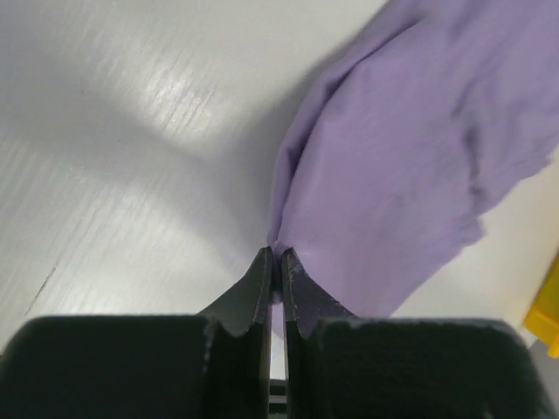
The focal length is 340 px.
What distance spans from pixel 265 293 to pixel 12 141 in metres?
0.13

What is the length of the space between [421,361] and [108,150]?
16.6cm

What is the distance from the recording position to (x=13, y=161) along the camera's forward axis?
14.5 cm

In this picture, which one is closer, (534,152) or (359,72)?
(359,72)

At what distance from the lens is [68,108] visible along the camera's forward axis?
5.75 inches

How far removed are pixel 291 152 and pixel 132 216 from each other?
0.317ft

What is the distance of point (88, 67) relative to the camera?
0.470 feet

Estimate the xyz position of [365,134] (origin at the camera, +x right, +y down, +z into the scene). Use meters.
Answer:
(0.056, -0.053, 0.227)

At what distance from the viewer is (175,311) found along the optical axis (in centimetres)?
21.8

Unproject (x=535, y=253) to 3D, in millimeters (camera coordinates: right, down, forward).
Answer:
(362, 55, 482)

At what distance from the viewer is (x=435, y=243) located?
0.33m

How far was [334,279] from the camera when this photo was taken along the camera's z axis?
0.905 feet

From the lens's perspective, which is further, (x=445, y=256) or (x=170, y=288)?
(x=445, y=256)

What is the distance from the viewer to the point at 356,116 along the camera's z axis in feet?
0.71

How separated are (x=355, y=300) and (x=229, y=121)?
0.646ft

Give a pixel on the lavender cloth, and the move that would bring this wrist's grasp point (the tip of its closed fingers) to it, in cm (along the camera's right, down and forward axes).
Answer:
(419, 157), offset (10.9, -6.2, 11.5)

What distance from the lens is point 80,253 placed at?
0.17 m

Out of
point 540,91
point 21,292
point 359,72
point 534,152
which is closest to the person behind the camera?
point 21,292
